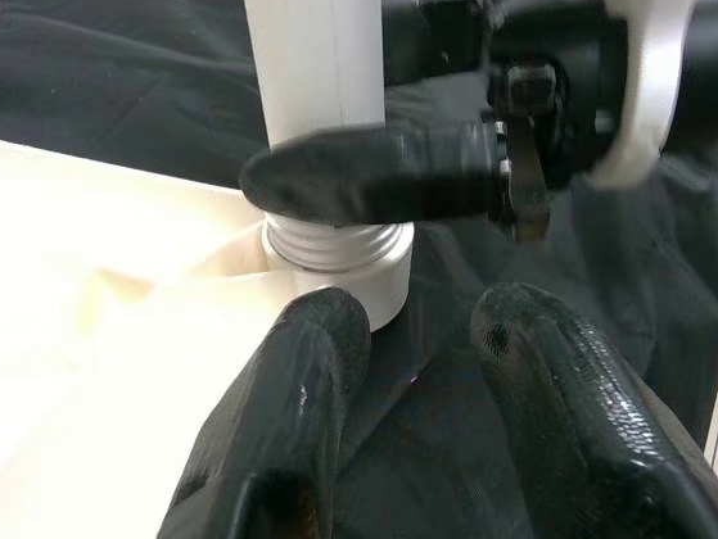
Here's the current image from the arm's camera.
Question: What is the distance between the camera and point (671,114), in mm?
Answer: 127 mm.

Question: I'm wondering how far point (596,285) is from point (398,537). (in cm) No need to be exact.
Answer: 14 cm.

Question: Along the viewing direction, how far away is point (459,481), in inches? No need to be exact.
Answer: 6 in.

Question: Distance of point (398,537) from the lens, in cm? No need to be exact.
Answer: 15 cm.

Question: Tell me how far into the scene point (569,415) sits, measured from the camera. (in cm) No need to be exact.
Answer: 6 cm.

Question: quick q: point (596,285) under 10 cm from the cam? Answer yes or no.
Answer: No.

